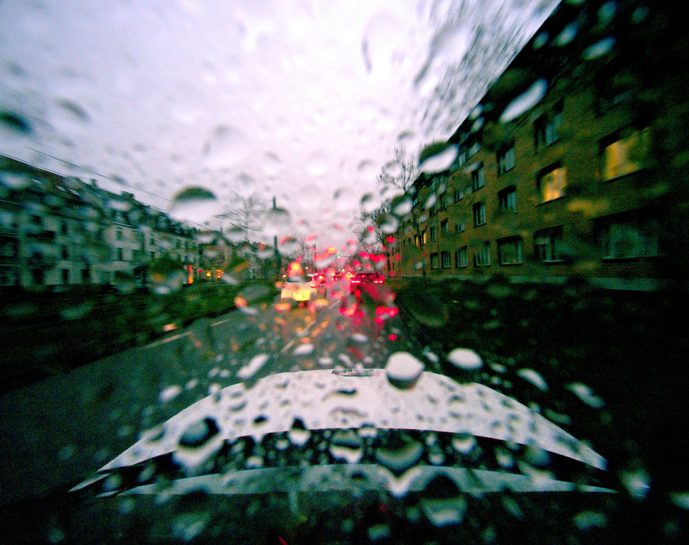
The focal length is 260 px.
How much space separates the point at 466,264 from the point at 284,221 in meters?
18.4

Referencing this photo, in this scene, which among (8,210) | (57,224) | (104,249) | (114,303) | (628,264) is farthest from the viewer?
(104,249)

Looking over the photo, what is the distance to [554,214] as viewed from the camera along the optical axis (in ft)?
48.0

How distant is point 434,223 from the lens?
3289 centimetres

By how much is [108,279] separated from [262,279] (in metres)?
24.9

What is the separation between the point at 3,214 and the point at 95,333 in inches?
1600

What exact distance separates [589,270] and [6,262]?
172 feet

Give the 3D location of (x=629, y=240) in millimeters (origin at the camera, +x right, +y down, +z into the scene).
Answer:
(12414, -1303, 11406)

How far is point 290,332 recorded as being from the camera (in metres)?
11.1

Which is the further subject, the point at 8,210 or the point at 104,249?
the point at 104,249

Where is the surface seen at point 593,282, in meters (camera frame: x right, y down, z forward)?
(11.87, 0.56, 12.55)

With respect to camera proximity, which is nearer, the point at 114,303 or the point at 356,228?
the point at 114,303

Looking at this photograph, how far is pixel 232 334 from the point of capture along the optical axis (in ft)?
21.8

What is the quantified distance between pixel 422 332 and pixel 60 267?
50.1 m

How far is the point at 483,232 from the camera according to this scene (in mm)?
21868

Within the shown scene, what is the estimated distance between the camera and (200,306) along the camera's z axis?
37.0 feet

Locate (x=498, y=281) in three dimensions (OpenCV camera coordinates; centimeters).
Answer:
(1130, 82, 1947)

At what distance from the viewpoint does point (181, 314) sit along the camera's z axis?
29.2 feet

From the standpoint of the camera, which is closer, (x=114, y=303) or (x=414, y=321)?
(x=414, y=321)

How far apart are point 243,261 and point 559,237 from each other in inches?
767

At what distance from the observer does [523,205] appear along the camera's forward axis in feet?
55.7

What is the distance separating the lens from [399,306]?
10.7 meters

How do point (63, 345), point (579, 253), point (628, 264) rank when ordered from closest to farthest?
1. point (63, 345)
2. point (628, 264)
3. point (579, 253)
